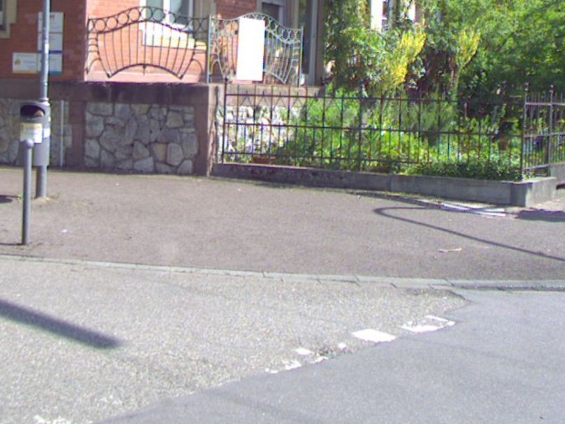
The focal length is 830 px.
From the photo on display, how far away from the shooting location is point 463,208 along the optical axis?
10.8 metres

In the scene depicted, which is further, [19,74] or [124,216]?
[19,74]

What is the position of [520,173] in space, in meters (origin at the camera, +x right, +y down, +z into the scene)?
(3.04, -0.52, 11.51)

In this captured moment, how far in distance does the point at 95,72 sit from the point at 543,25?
30.3ft

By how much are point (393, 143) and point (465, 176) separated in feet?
3.91

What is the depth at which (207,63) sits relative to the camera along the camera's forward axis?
12.0 meters

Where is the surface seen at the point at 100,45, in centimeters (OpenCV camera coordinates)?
(-281, -248, 1256)

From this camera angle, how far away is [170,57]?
13913mm

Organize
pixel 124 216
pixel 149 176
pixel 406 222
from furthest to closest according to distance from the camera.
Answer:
1. pixel 149 176
2. pixel 406 222
3. pixel 124 216

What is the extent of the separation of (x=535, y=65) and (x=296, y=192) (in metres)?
7.37

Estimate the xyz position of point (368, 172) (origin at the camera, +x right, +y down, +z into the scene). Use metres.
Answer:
(1.15, -0.53, 11.80)

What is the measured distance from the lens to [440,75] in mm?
18692

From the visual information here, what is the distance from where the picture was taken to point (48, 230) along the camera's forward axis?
8122 mm

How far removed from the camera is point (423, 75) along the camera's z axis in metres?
18.9

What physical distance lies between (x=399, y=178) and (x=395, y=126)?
2936 mm

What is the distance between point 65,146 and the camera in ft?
41.0

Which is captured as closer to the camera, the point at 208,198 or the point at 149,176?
the point at 208,198

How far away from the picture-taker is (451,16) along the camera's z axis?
16.3m

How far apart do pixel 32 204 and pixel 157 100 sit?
138 inches

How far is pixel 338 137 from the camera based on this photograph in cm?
1283

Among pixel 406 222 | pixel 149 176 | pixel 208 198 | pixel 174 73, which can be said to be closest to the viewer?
pixel 406 222

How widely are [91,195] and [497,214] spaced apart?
482cm

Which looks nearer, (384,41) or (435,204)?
(435,204)
